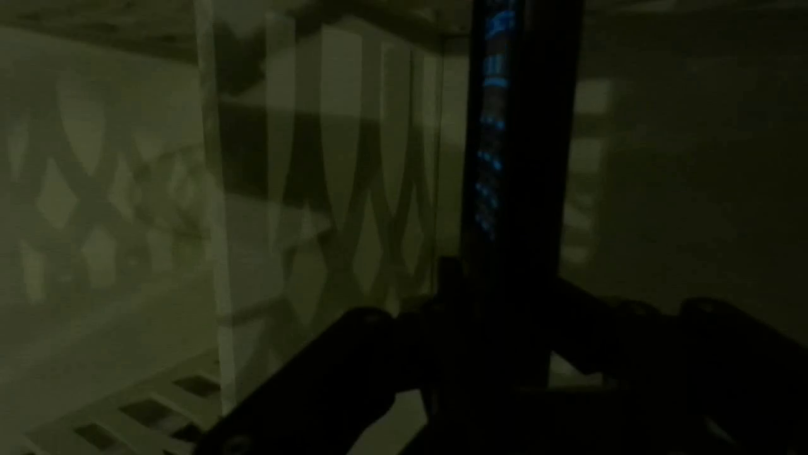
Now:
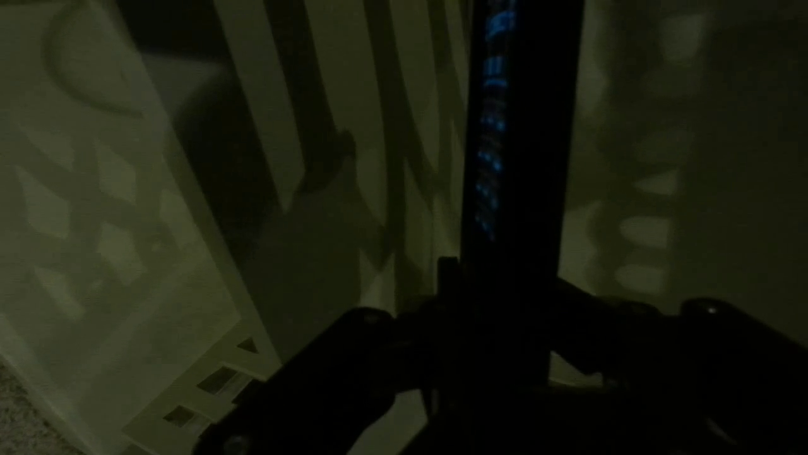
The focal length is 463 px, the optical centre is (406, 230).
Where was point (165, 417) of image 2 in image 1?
[76, 430]
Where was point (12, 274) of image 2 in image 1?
[2, 243]
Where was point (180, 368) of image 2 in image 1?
[108, 389]
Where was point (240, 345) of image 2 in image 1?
[176, 381]
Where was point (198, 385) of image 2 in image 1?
[122, 409]
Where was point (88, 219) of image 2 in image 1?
[86, 219]
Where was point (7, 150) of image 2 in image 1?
[48, 142]
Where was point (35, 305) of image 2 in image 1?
[7, 277]
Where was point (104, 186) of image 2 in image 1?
[111, 196]
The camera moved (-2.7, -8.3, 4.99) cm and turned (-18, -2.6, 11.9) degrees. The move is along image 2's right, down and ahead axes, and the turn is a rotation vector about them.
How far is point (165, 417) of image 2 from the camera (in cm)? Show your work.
Same point in image 1: (76, 430)
Lens distortion: small
Without the rotation = (76, 430) rotated by (18, 2.6, -11.9) degrees = (164, 324)
Disparity in y = 324 - 417 = -93 px
Pixels from centre = 324 - 230 = 94 px
Depth = (focal length * move down - pixels from centre * move ahead) / disparity = (463 * (-8.3) - 94 * 4.99) / (-93) = (-3842.9 - 469.06) / (-93) = -4311.96 / (-93) = 46.4 cm
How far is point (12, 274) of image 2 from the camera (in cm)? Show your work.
Same point in image 1: (2, 243)
Lens distortion: small
Without the rotation = (2, 243) rotated by (18, 2.6, -11.9) degrees = (29, 178)
Disparity in y = 178 - 274 = -96 px
Pixels from centre = 178 - 230 = -52 px
Depth = (focal length * move down - pixels from centre * move ahead) / disparity = (463 * (-8.3) - (-52) * 4.99) / (-96) = (-3842.9 - (-259.48)) / (-96) = -3583.42 / (-96) = 37.3 cm
